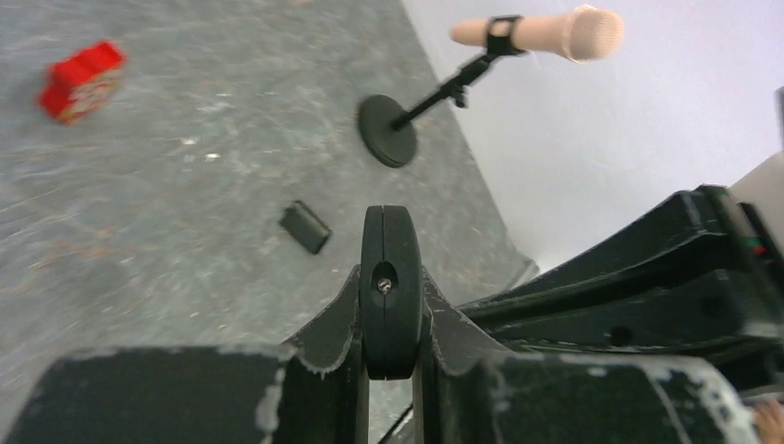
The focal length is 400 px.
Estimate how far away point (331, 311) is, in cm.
10.0
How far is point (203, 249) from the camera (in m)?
0.365
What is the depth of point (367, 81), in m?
0.612
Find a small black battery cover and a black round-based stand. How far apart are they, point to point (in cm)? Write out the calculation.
Small black battery cover: at (305, 227), depth ~ 44.8 cm
Black round-based stand: at (388, 129), depth ~ 58.8 cm
Offset in the image plane ~ 16.8 cm
Depth offset = 58.8 - 44.8 = 14.0 cm
Distance = sqrt(offset in the image plane**2 + depth offset**2) = sqrt(16.8**2 + 14.0**2) = 21.9 cm
